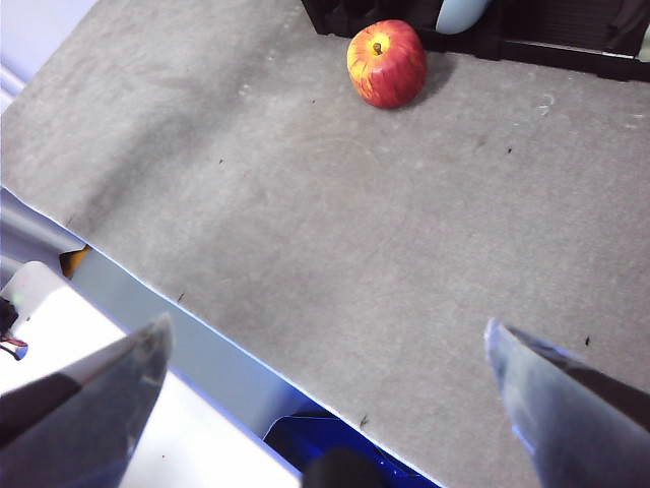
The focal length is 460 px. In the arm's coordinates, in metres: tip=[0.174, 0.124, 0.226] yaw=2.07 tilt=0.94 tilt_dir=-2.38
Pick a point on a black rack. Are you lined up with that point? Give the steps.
Black rack: at (592, 36)
Spot straight below the gripper: (434, 434)
Error right in the image ~ 0.168 m
Error up in the image ~ 0.305 m
Image right, in the arm's axes = (cos(yaw), sin(yaw)) = (cos(2.07), sin(2.07)) = (-0.479, 0.878)
Image up, in the arm's axes = (-sin(yaw), cos(yaw)) = (-0.878, -0.479)
Move = error right * image right + error up * image up = 0.168 * (-0.479, 0.878) + 0.305 * (-0.878, -0.479) = (-0.348, 0.001) m
New position = tip + move = (0.174, 0.124) + (-0.348, 0.001) = (-0.174, 0.125) m
Length of the move = sqrt((-0.348)**2 + 0.001**2) = 0.348 m
Lined up (within 0.02 m)? 0.348 >= 0.02, so no
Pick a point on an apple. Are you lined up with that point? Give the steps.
Apple: at (387, 58)
Spot straight below the gripper: (434, 434)
Error right in the image ~ 0.000 m
Error up in the image ~ 0.292 m
Image right, in the arm's axes = (cos(yaw), sin(yaw)) = (cos(2.07), sin(2.07)) = (-0.479, 0.878)
Image up, in the arm's axes = (-sin(yaw), cos(yaw)) = (-0.878, -0.479)
Move = error right * image right + error up * image up = 0.000 * (-0.479, 0.878) + 0.292 * (-0.878, -0.479) = (-0.256, -0.140) m
New position = tip + move = (0.174, 0.124) + (-0.256, -0.140) = (-0.082, -0.016) m
Length of the move = sqrt((-0.256)**2 + (-0.140)**2) = 0.292 m
Lined up (within 0.02 m)? 0.292 >= 0.02, so no
